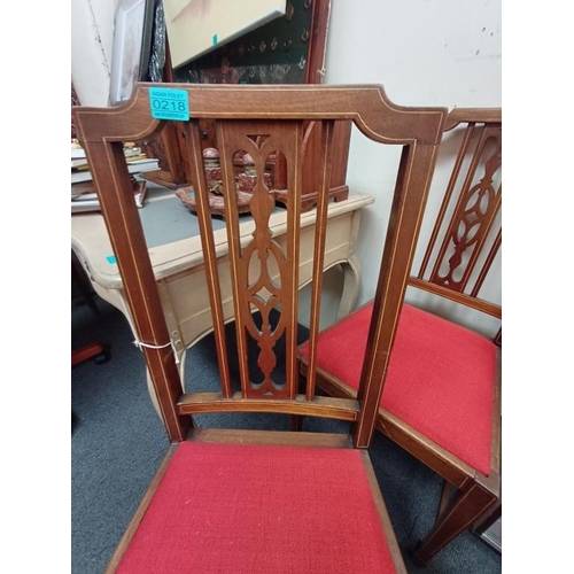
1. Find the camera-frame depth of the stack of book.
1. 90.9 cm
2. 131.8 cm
1.
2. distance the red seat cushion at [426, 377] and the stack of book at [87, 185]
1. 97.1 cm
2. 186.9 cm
1.
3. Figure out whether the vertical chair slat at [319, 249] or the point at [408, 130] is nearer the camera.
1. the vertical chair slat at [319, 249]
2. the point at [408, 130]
2.
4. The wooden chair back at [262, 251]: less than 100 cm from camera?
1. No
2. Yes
2.
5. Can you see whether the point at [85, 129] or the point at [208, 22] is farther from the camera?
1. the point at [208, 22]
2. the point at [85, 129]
1.
